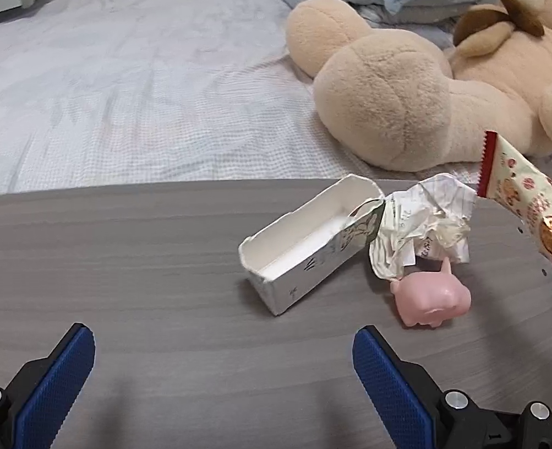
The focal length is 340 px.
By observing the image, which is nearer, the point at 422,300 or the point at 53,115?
the point at 422,300

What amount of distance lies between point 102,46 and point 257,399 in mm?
817

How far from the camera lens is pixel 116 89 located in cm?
50.5

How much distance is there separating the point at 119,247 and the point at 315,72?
0.534 metres

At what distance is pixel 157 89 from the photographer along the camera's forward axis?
1.701 feet

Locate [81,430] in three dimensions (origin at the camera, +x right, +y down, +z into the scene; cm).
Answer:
(-8.7, 9.7, 11.7)

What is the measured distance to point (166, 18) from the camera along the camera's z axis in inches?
33.17

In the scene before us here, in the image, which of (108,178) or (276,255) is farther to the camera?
(108,178)

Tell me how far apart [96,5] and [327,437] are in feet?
4.649

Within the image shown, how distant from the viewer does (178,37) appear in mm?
717

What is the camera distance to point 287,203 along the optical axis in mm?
240

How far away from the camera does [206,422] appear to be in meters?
0.136

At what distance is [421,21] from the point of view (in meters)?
0.942

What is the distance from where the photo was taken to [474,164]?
21.50 inches

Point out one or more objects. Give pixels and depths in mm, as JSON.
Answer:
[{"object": "bed", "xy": [114, 85], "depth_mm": 515}, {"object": "torn carton", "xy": [305, 245], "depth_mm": 172}]

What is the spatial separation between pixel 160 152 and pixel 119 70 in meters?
0.301

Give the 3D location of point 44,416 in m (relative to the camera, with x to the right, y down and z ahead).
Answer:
(-0.057, 0.049, 0.060)

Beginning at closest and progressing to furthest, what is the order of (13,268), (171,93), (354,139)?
1. (13,268)
2. (354,139)
3. (171,93)
